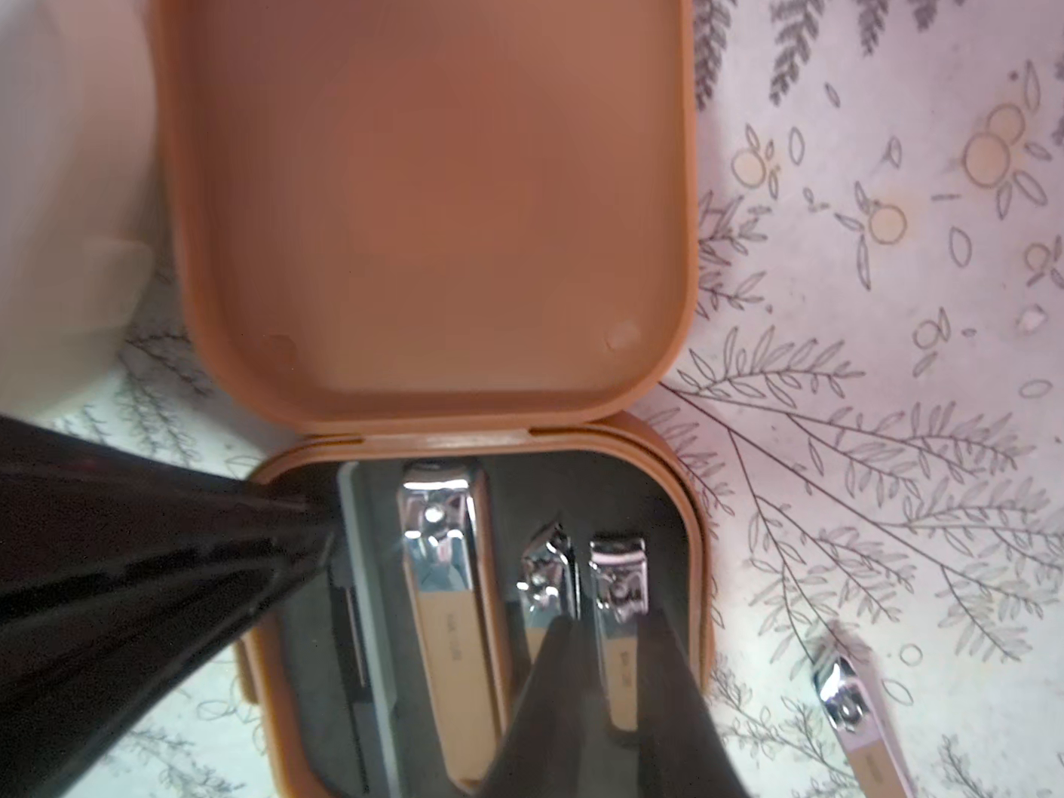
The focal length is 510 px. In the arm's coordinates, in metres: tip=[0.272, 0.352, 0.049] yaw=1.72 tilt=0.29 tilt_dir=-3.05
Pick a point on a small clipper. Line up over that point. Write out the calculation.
Small clipper: pixel (617, 554)
Going straight down, the gripper lands at: (607, 576)
Error right in the image: about 0.003 m
Error up in the image: about 0.005 m
Image right, in the arm's axes = (cos(yaw), sin(yaw)) = (cos(1.72), sin(1.72)) = (-0.149, 0.989)
Image up, in the arm's axes = (-sin(yaw), cos(yaw)) = (-0.989, -0.149)
Move = error right * image right + error up * image up = 0.003 * (-0.149, 0.989) + 0.005 * (-0.989, -0.149) = (-0.005, 0.002) m
New position = tip + move = (0.272, 0.352) + (-0.005, 0.002) = (0.267, 0.354) m
Distance to move = sqrt((-0.005)^2 + 0.002^2) = 0.005 m
Lined up already (within 0.02 m)? 0.005 < 0.02, so yes
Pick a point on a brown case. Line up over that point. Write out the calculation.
Brown case: pixel (426, 99)
Going straight down, the gripper lands at: (607, 576)
Error right in the image: about -0.040 m
Error up in the image: about 0.099 m
Image right, in the arm's axes = (cos(yaw), sin(yaw)) = (cos(1.72), sin(1.72)) = (-0.149, 0.989)
Image up, in the arm's axes = (-sin(yaw), cos(yaw)) = (-0.989, -0.149)
Move = error right * image right + error up * image up = -0.040 * (-0.149, 0.989) + 0.099 * (-0.989, -0.149) = (-0.092, -0.054) m
New position = tip + move = (0.272, 0.352) + (-0.092, -0.054) = (0.180, 0.298) m
Distance to move = sqrt((-0.092)^2 + (-0.054)^2) = 0.107 m
Lined up already (within 0.02 m)? 0.107 >= 0.02, so no
